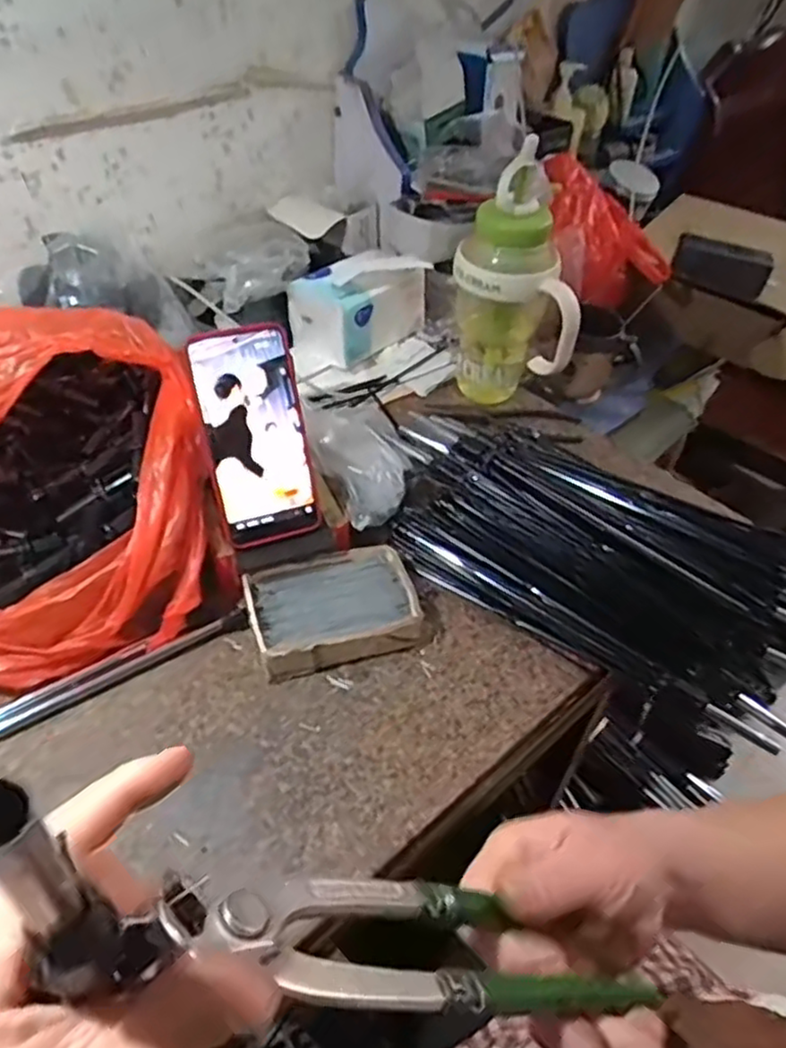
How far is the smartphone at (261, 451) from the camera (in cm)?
53.7
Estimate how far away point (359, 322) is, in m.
0.770
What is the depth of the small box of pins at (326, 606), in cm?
56.5
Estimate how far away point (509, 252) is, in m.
0.666
